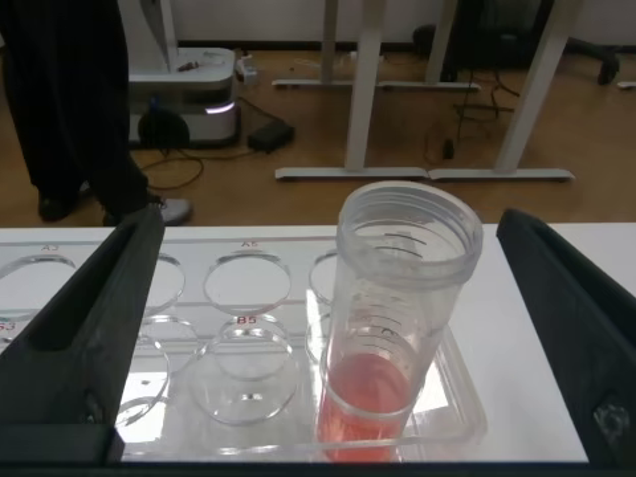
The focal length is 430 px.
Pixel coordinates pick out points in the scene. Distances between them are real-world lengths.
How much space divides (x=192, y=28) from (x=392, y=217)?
3.18m

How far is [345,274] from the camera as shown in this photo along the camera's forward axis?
0.307ft

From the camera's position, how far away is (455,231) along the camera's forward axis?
89 mm

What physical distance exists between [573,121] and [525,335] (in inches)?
94.37

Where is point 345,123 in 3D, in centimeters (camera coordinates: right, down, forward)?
(12.6, -54.2, 203.0)

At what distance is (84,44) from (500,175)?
1468mm

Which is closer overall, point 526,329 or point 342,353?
point 342,353

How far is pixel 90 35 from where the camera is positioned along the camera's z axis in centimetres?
92.3

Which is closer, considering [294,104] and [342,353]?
[342,353]

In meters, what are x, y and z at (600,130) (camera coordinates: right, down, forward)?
(1.379, -0.528, 2.137)

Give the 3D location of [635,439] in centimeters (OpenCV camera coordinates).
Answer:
(6.5, 4.1, 9.1)

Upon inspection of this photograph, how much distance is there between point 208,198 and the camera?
4.945ft

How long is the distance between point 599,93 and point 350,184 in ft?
6.12

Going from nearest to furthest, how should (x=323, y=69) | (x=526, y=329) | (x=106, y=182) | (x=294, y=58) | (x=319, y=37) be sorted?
(x=526, y=329) → (x=106, y=182) → (x=323, y=69) → (x=294, y=58) → (x=319, y=37)

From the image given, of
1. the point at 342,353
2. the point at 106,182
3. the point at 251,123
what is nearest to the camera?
the point at 342,353

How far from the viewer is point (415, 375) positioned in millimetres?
104

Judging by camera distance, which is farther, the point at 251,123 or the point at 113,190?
the point at 251,123

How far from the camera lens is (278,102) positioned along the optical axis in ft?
7.16

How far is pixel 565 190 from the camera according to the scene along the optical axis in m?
1.69

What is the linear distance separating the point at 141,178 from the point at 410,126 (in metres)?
1.33

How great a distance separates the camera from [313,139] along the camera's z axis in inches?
74.48

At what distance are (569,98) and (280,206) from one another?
1913 mm

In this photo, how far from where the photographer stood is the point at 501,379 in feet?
0.66
